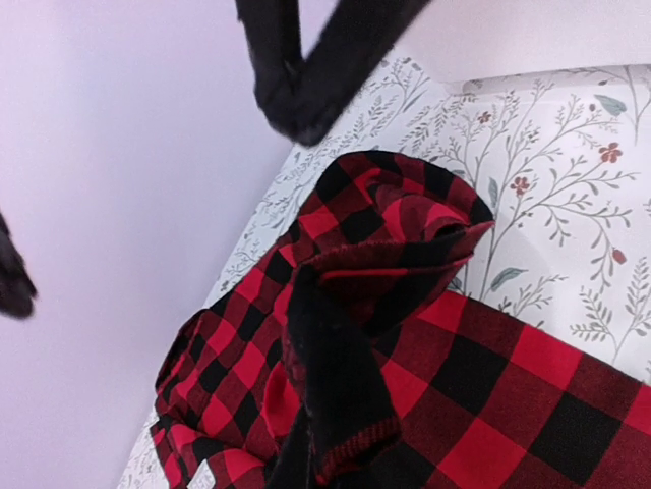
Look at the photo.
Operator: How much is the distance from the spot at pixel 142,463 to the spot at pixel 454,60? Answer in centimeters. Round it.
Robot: About 67 centimetres.
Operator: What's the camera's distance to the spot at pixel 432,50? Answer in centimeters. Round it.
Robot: About 27 centimetres.
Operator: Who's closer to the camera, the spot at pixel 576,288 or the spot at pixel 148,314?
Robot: The spot at pixel 576,288.
